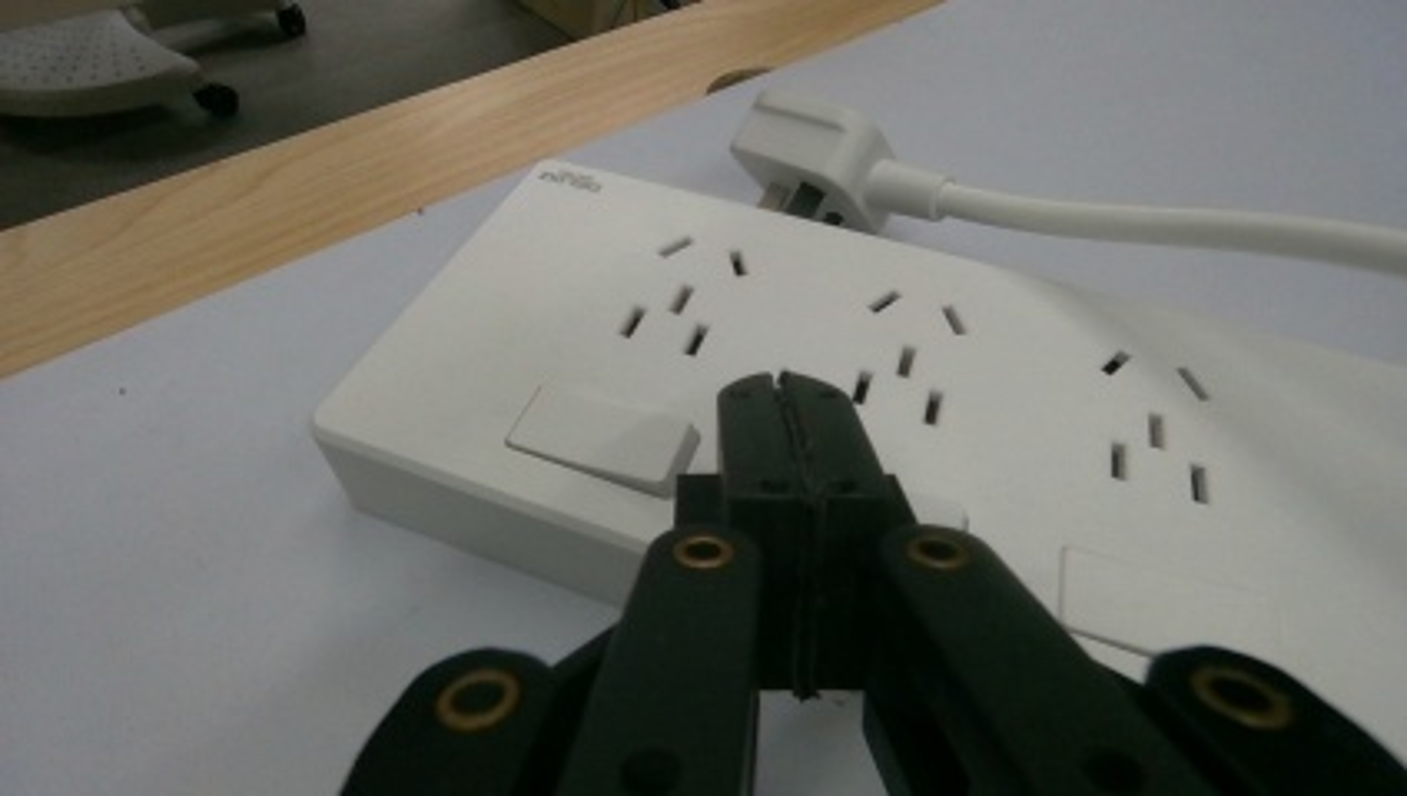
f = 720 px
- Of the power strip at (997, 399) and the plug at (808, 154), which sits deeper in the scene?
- the plug
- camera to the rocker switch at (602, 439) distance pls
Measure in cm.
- approximately 11.5 cm
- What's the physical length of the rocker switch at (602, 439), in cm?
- approximately 2.9 cm
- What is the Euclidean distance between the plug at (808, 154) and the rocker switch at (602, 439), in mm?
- approximately 86 mm
